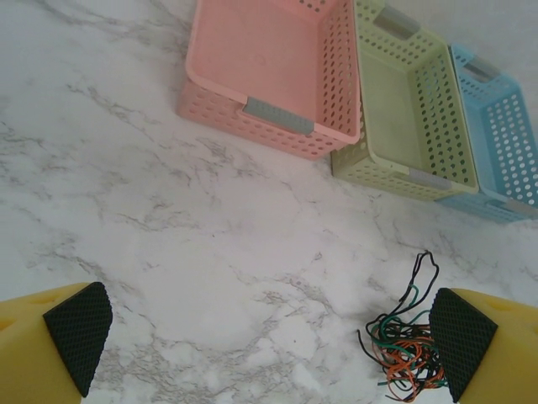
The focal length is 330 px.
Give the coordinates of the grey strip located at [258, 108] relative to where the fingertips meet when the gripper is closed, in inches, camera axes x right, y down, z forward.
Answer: -0.4, -4.8, 9.2
